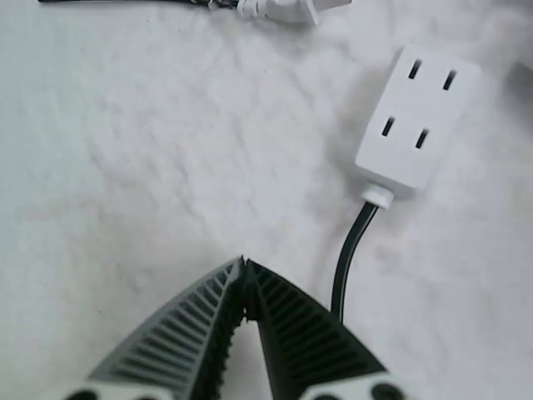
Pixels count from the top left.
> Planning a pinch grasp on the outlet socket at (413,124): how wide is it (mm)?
approx. 24 millimeters
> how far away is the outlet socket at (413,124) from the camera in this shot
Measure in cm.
approx. 12.0 centimeters
